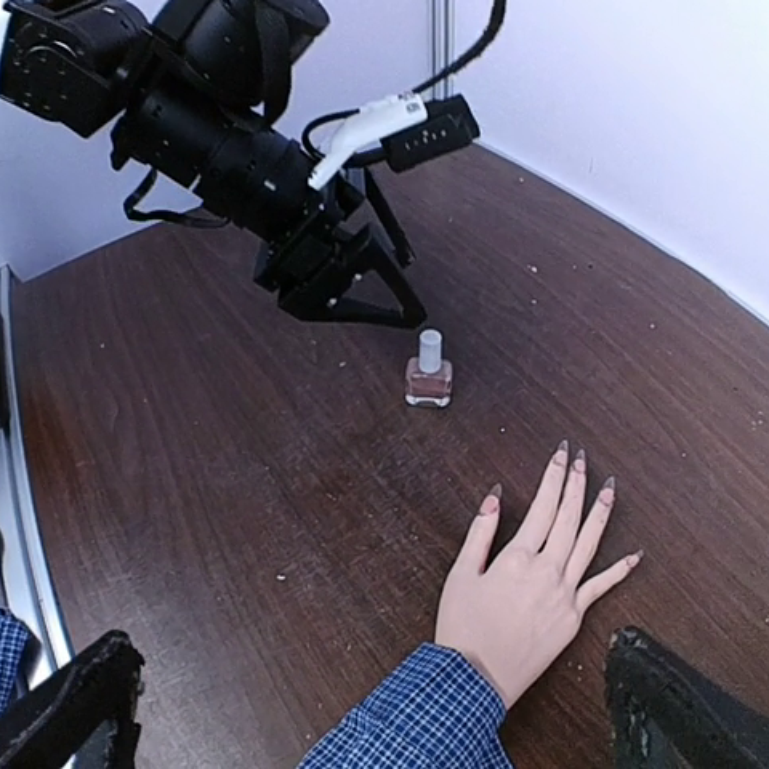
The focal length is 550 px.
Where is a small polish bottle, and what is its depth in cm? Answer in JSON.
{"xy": [430, 375], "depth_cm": 41.1}
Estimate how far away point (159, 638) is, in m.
0.309
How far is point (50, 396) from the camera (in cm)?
45.9
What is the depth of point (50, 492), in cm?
38.6
